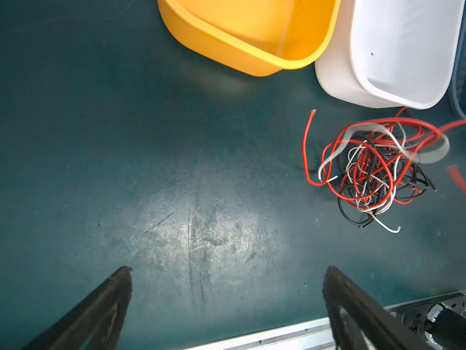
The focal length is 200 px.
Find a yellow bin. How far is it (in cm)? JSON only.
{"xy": [261, 37], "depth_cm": 22.3}
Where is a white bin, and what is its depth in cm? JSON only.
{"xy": [384, 64], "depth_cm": 28.5}
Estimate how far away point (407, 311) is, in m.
0.35
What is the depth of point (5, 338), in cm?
17.5
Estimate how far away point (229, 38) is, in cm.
15.1
